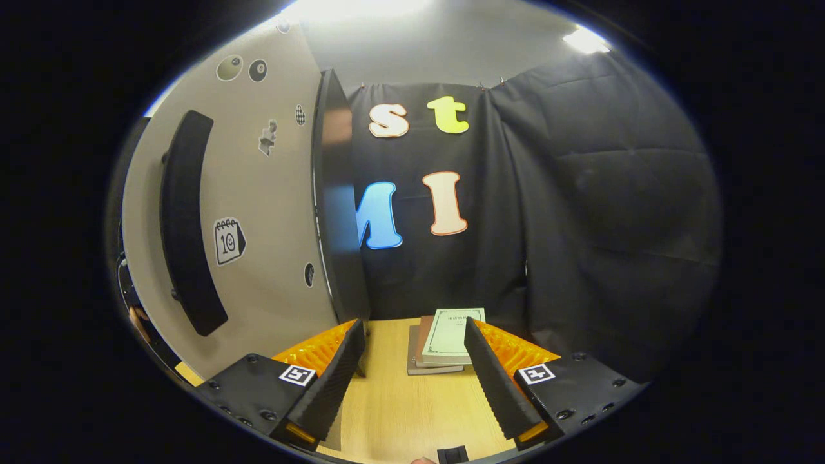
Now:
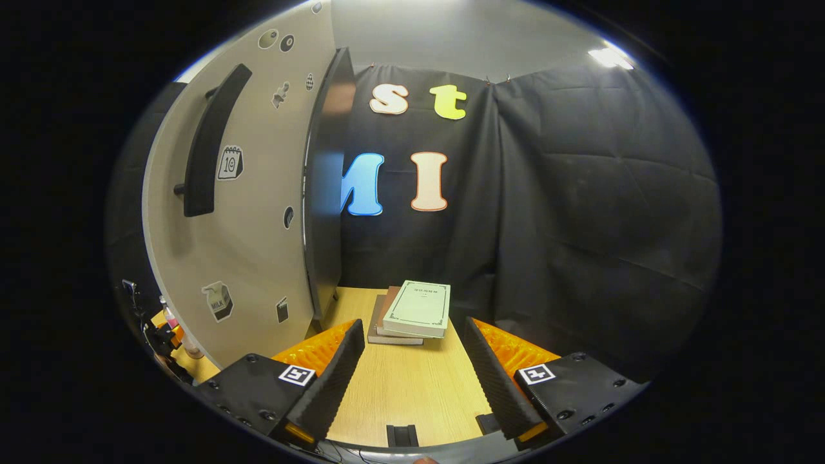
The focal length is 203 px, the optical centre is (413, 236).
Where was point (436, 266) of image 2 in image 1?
[466, 288]
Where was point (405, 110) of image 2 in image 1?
[406, 130]
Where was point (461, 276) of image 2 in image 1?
[492, 295]
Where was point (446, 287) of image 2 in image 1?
[480, 311]
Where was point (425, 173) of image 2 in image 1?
[439, 195]
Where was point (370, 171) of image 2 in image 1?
[383, 202]
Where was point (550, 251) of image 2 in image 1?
[579, 257]
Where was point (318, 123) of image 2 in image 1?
[320, 157]
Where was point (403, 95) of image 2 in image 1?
[402, 114]
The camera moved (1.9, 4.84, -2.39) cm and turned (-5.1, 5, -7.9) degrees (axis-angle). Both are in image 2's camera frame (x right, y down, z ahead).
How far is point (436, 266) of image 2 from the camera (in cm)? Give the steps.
Match in image 1: (466, 288)
Lens distortion: too large to triangulate
Estimated depth ~ 89.1 cm
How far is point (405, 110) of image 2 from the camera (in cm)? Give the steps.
Match in image 1: (406, 130)
Lens distortion: too large to triangulate
Estimated depth ~ 76.8 cm
